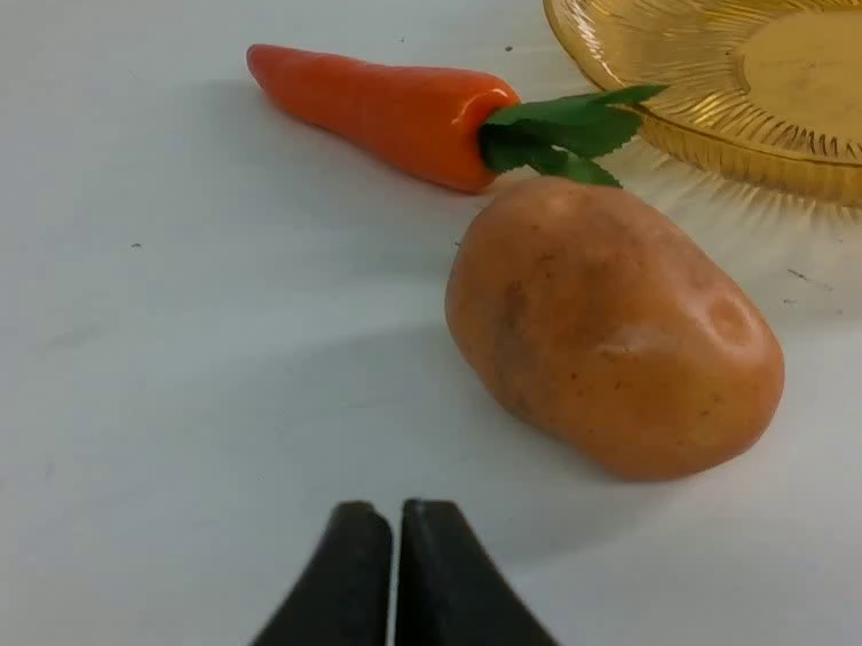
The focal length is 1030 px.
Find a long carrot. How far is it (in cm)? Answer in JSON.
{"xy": [444, 122], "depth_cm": 34.4}
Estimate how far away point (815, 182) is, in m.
0.32
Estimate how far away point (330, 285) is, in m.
0.34
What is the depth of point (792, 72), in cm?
40.2
